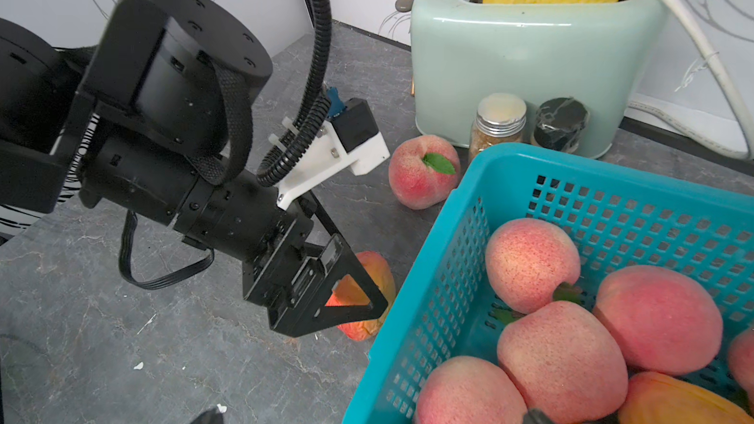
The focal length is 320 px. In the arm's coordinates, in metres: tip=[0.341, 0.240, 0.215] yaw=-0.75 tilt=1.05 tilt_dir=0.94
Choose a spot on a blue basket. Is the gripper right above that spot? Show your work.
Blue basket: pixel (444, 273)
Spot straight below the gripper: (417, 416)
Offset right in the picture ≈ 0.028 m
Offset up in the picture ≈ 0.085 m
Picture right, in the arm's axes = (cos(yaw), sin(yaw)) = (cos(-0.75), sin(-0.75)) = (0.732, -0.682)
Picture up, in the arm's axes = (-sin(yaw), cos(yaw)) = (0.682, 0.732)
Move = offset right × picture right + offset up × picture up = 0.028 × (0.732, -0.682) + 0.085 × (0.682, 0.732) = (0.078, 0.043) m
Goal = tip + move = (0.341, 0.240) + (0.078, 0.043) = (0.419, 0.283) m
Length of the move = √(0.078² + 0.043²) = 0.089 m
Lined up (within 0.02 m)? 0.089 ≥ 0.02, so no
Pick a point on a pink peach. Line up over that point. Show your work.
Pink peach: pixel (424, 176)
Spot straight below the gripper: (417, 416)
Offset right in the picture ≈ 0.020 m
Offset up in the picture ≈ 0.198 m
Picture right, in the arm's axes = (cos(yaw), sin(yaw)) = (cos(-0.75), sin(-0.75)) = (0.732, -0.682)
Picture up, in the arm's axes = (-sin(yaw), cos(yaw)) = (0.682, 0.732)
Move = offset right × picture right + offset up × picture up = 0.020 × (0.732, -0.682) + 0.198 × (0.682, 0.732) = (0.150, 0.131) m
Goal = tip + move = (0.341, 0.240) + (0.150, 0.131) = (0.491, 0.371) m
Length of the move = √(0.150² + 0.131²) = 0.199 m
Lined up already (within 0.02 m)? 0.199 ≥ 0.02, so no
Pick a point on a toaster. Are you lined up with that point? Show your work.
Toaster: pixel (533, 58)
Spot straight below the gripper: (417, 416)
Offset right in the picture ≈ 0.129 m
Offset up in the picture ≈ 0.258 m
Picture right, in the arm's axes = (cos(yaw), sin(yaw)) = (cos(-0.75), sin(-0.75)) = (0.732, -0.682)
Picture up, in the arm's axes = (-sin(yaw), cos(yaw)) = (0.682, 0.732)
Move = offset right × picture right + offset up × picture up = 0.129 × (0.732, -0.682) + 0.258 × (0.682, 0.732) = (0.270, 0.101) m
Goal = tip + move = (0.341, 0.240) + (0.270, 0.101) = (0.611, 0.341) m
Length of the move = √(0.270² + 0.101²) = 0.288 m
Lined up (within 0.02 m)? 0.288 ≥ 0.02, so no
